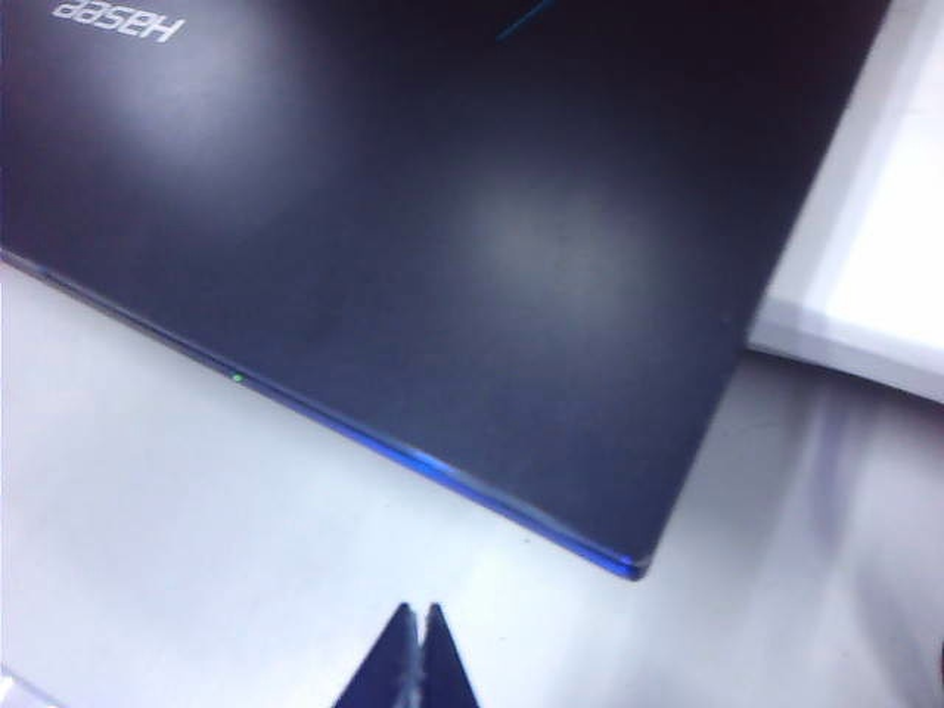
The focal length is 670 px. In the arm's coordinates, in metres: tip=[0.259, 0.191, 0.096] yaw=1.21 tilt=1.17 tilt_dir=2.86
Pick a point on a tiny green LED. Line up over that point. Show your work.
Tiny green LED: at (238, 378)
Going straight down, the gripper lands at: (496, 695)
Gap right in the picture ≈ -0.035 m
Gap up in the picture ≈ 0.040 m
Picture right, in the arm's axes = (cos(yaw), sin(yaw)) = (cos(1.21), sin(1.21)) = (0.353, 0.936)
Picture up, in the arm's axes = (-sin(yaw), cos(yaw)) = (-0.936, 0.353)
Move = gap right × picture right + gap up × picture up = -0.035 × (0.353, 0.936) + 0.040 × (-0.936, 0.353) = (-0.050, -0.019) m
New position = tip + move = (0.259, 0.191) + (-0.050, -0.019) = (0.209, 0.172) m
Length of the move = √((-0.050)² + (-0.019)²) = 0.053 m
Already lined up (within 0.02 m)? 0.053 ≥ 0.02, so no
